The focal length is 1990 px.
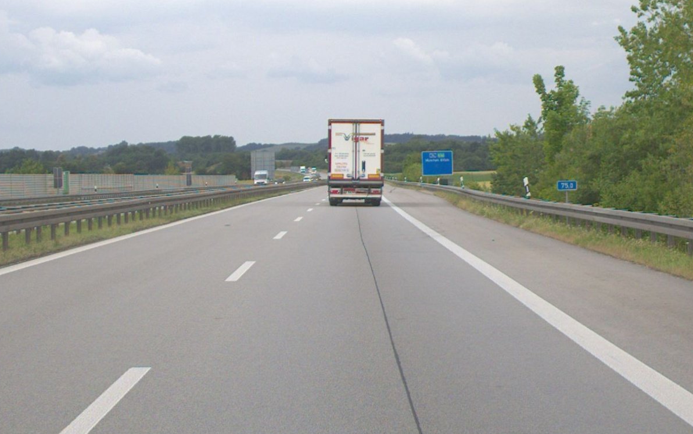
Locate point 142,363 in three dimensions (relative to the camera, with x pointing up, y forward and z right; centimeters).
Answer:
(-112, 1539, -158)

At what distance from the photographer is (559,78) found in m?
75.1

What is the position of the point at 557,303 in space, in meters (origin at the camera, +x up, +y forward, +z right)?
(-0.96, 22.23, 2.36)

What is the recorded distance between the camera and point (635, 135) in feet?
197

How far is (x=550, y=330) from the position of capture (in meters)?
18.8

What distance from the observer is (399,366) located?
1528cm

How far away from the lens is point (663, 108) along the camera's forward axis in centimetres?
4958

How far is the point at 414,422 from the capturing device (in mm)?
11995

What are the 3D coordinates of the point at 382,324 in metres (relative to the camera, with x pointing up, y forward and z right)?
(-1.03, 19.25, 0.34)

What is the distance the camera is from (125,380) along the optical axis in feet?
46.7

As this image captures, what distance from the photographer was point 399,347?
668 inches

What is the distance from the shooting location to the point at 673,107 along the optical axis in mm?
49353

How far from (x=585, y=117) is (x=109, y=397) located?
62.4 metres
